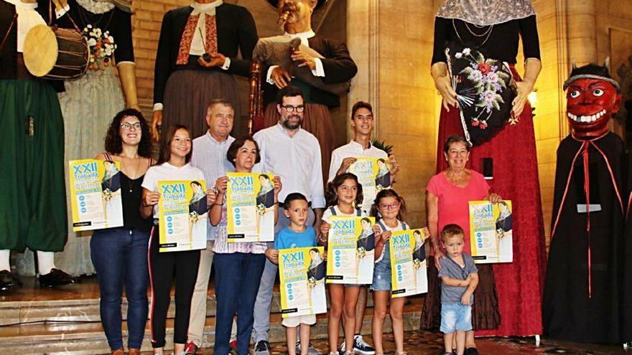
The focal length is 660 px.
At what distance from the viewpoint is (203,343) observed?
16.0ft

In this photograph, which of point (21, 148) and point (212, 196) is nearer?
point (212, 196)

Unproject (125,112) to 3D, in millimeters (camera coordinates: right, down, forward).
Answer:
(-1263, -433, 4340)

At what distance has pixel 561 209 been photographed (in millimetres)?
5367

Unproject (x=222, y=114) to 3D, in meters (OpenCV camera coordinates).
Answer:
(-0.67, -0.45, 4.69)

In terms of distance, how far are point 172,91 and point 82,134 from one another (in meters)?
1.28

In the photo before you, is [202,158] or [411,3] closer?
[202,158]

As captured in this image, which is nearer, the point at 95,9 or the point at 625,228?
the point at 625,228

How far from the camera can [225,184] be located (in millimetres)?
4215

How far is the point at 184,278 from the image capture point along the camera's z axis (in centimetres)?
421

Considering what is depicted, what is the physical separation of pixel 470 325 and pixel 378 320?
63 centimetres

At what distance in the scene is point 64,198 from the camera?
230 inches

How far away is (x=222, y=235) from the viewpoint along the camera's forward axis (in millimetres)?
4301

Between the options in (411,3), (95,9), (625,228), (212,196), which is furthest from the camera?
(411,3)

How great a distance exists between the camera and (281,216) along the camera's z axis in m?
4.88

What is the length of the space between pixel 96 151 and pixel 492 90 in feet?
12.5

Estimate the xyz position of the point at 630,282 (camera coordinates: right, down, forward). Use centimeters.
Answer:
(236, 79, 491)

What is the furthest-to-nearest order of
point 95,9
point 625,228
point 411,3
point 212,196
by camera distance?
1. point 411,3
2. point 95,9
3. point 625,228
4. point 212,196

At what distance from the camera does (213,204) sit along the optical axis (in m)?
4.30

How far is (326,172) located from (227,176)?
2258 mm

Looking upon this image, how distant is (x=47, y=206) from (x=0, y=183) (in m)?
0.44

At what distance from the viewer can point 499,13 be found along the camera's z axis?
531 centimetres

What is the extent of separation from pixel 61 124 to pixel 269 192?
2.63m
